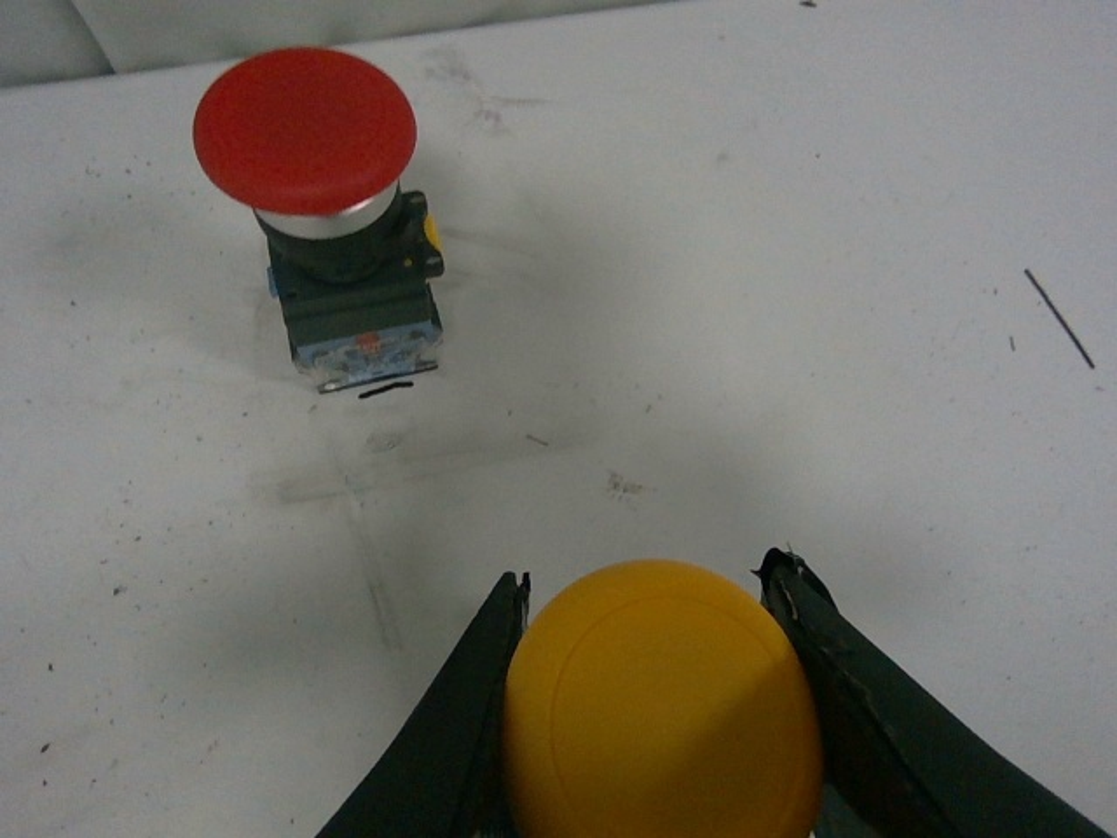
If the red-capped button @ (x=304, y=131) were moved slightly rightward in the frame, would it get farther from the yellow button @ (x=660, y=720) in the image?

No

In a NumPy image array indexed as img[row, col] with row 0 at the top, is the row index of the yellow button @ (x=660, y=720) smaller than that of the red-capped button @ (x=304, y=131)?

No

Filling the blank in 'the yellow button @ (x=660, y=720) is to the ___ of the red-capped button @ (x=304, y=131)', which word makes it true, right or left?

Right

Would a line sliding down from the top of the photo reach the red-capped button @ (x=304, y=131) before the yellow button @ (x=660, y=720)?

Yes

